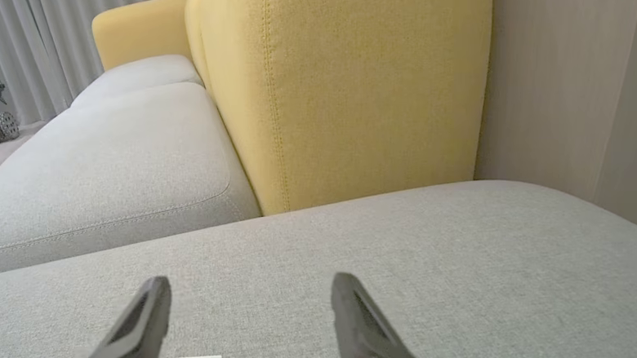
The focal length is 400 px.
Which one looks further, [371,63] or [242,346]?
[371,63]

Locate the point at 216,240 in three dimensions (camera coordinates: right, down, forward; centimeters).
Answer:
(-9.9, 5.9, 38.3)

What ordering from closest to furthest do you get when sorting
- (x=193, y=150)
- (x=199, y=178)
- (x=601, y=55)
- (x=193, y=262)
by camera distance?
1. (x=193, y=262)
2. (x=601, y=55)
3. (x=199, y=178)
4. (x=193, y=150)

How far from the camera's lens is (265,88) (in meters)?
0.52

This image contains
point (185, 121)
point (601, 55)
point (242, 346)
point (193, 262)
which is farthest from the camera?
point (185, 121)

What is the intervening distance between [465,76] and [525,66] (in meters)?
0.06

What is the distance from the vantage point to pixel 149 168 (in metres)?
0.64

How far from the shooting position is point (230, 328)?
25.2 cm

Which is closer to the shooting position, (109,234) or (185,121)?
(109,234)

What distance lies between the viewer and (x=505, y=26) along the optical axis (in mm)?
561

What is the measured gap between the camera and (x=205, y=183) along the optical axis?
0.62 meters

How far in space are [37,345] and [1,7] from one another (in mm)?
3763

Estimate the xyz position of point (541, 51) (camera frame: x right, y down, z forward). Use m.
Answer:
(0.245, -0.137, 0.525)

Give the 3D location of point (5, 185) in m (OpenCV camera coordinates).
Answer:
(-0.556, 0.002, 0.644)

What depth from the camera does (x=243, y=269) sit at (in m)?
0.32

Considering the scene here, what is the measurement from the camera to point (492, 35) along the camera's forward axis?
581 millimetres

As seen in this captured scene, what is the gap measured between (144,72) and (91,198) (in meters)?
1.53

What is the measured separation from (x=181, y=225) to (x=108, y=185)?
0.15m

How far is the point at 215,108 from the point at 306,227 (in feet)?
2.87

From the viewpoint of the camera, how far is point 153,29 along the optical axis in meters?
2.55

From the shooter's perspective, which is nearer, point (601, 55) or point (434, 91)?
point (601, 55)

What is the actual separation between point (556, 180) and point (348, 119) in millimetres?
255

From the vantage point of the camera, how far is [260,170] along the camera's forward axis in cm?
61.1
